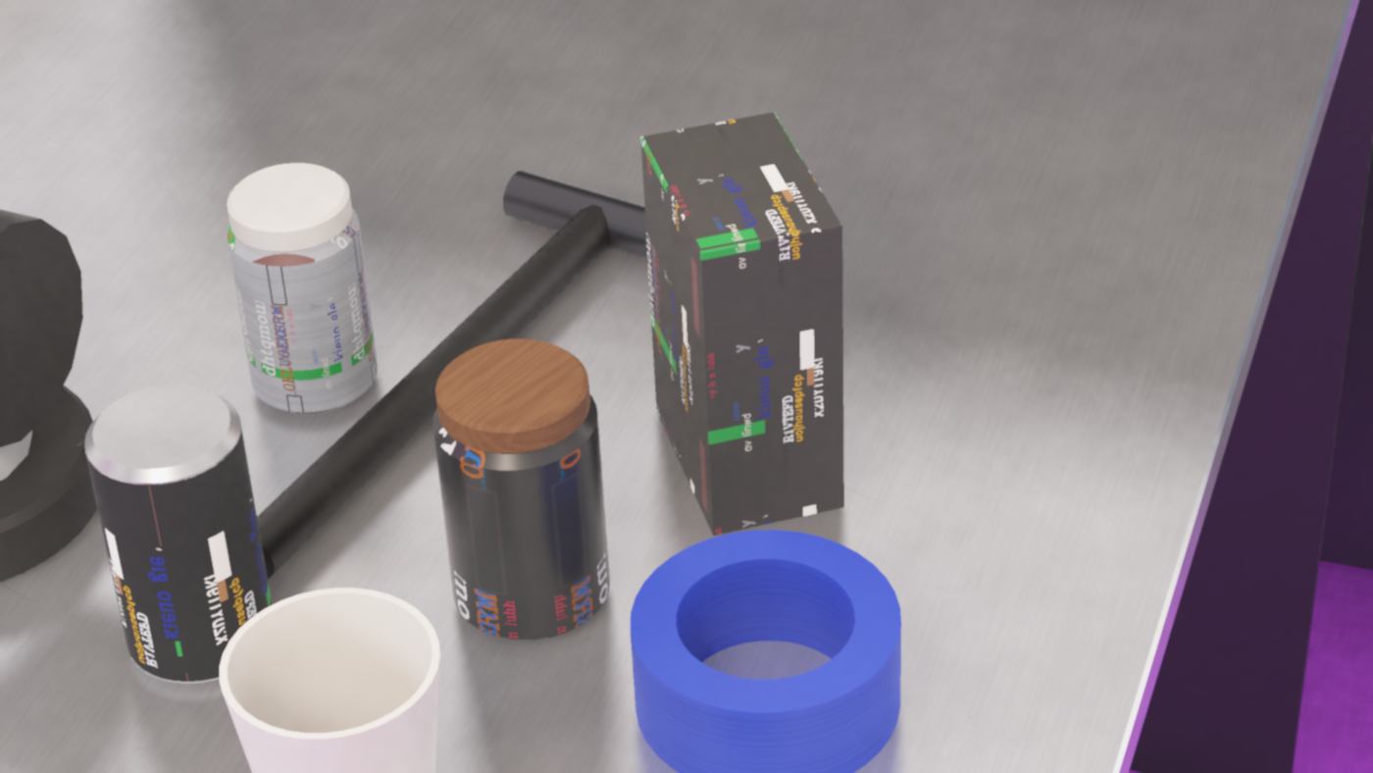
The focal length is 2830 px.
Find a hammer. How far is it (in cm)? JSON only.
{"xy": [494, 319], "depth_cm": 141.8}
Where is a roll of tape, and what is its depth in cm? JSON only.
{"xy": [760, 606], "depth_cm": 124.5}
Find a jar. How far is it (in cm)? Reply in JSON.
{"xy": [301, 288], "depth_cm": 134.8}
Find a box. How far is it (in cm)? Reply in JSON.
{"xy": [745, 321], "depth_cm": 124.6}
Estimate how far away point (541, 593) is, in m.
1.240
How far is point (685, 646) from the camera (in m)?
1.227
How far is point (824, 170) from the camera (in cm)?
155.8
